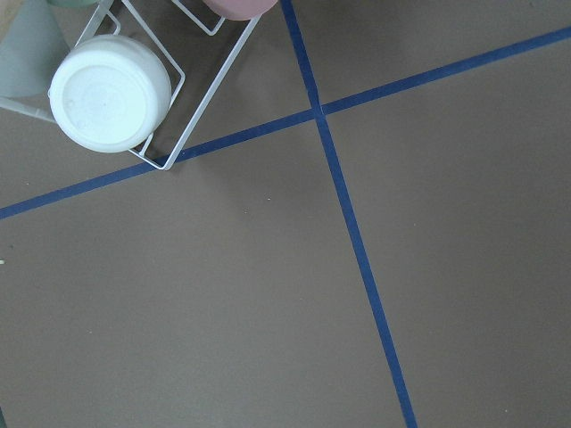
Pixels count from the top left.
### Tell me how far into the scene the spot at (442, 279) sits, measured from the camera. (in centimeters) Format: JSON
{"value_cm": 38.5}

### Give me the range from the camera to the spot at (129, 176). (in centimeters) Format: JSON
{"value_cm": 39.9}

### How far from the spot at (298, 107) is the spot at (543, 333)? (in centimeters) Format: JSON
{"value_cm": 30.8}

